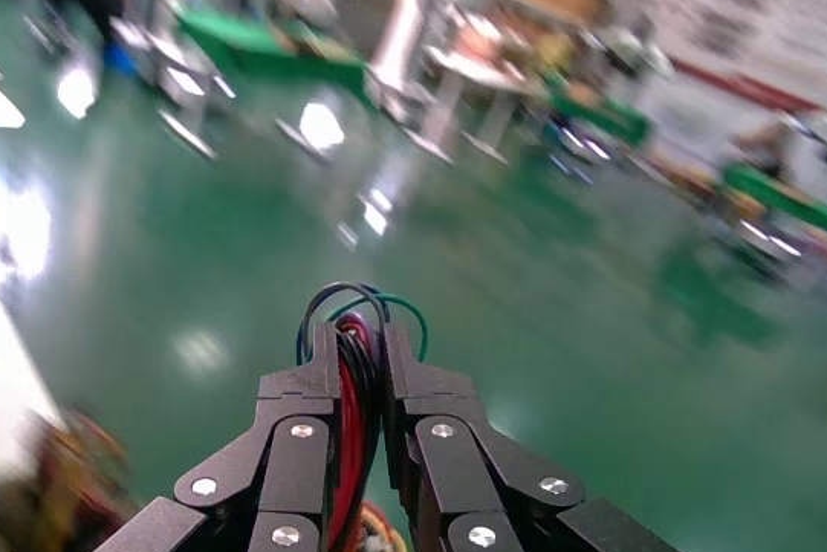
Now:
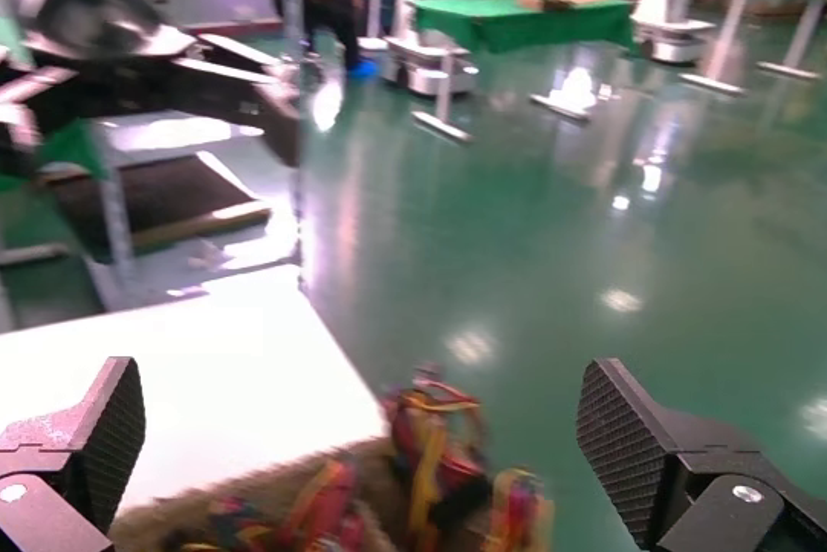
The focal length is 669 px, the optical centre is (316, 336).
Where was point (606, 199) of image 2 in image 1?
[335, 233]
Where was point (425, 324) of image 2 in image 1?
[145, 329]
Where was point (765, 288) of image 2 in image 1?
[444, 332]
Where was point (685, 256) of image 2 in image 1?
[388, 296]
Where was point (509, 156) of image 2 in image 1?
[253, 180]
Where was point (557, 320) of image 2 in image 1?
[272, 343]
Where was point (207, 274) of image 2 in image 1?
out of view
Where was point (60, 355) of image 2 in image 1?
out of view
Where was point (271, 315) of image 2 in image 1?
out of view
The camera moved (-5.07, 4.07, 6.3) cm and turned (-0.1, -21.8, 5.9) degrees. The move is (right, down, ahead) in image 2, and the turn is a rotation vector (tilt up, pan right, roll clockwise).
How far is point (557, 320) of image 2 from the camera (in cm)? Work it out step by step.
Match in image 1: (272, 343)
Lens distortion: small
Without the rotation = (272, 343) rotated by (0.1, 21.8, -5.9) degrees = (534, 333)
Shift in x = 534 - 557 = -23 px
Pixels from centre = 534 - 316 = 218 px
Depth = (focal length * move right - pixels from centre * move ahead) / shift = (669 * (-5.07) - 218 * 6.3) / (-23) = (-3391.83 - 1373.4) / (-23) = -4765.23 / (-23) = 207.2 cm
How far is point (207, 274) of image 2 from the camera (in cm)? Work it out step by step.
Match in image 1: out of view, so can't triangulate
Depth by eye: about 176.2 cm
